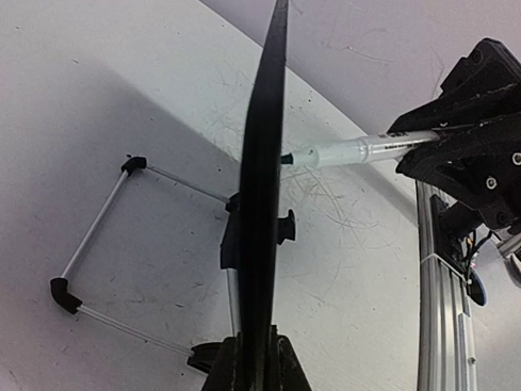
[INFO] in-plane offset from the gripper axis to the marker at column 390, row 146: Right by 0.050 meters and up by 0.035 meters
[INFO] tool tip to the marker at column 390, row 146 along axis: 0.062 meters
